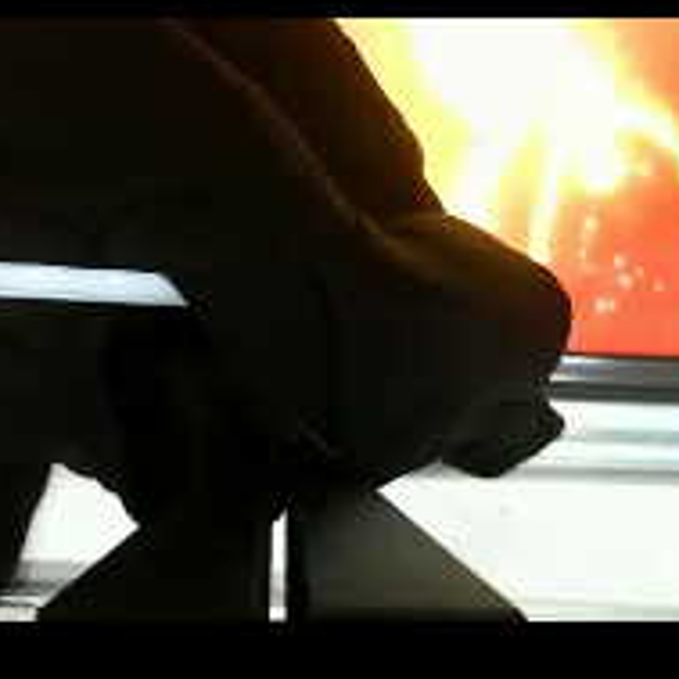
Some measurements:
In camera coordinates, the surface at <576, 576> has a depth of 48.3cm.
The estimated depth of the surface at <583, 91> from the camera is 41.7cm.
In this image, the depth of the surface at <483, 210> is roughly 42.8cm.
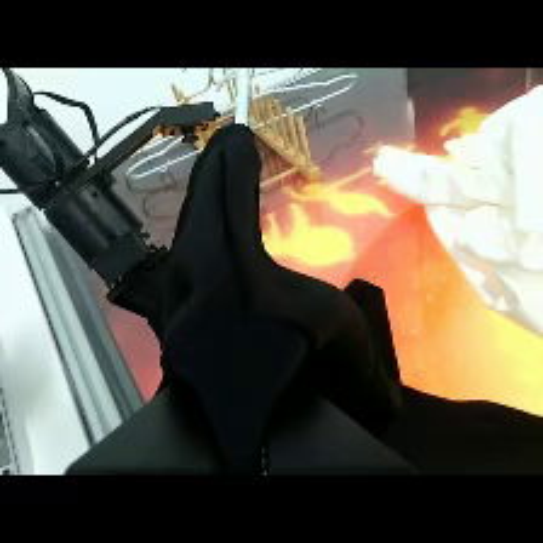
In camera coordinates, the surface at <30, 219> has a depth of 105.6cm.
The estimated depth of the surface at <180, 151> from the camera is 110.2cm.
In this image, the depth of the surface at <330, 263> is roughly 74.1cm.
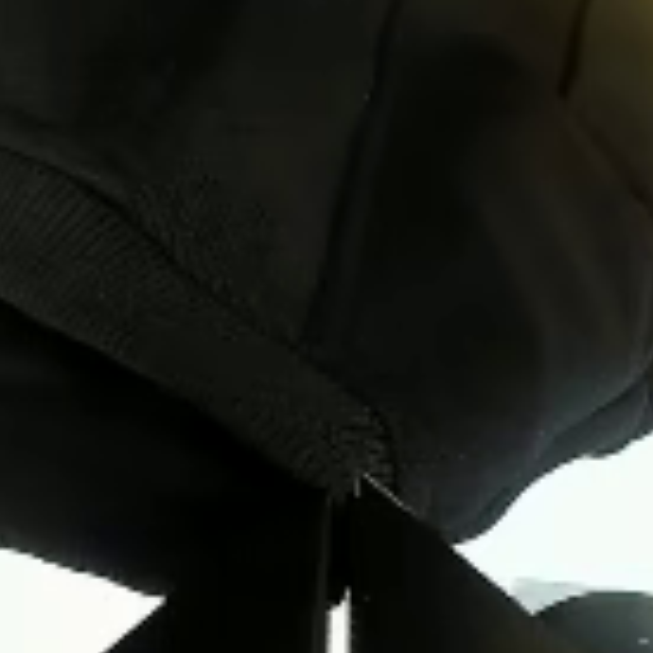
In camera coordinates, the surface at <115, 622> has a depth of 44.2cm.
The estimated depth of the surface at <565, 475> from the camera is 42.9cm.
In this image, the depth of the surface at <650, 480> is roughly 43.1cm.
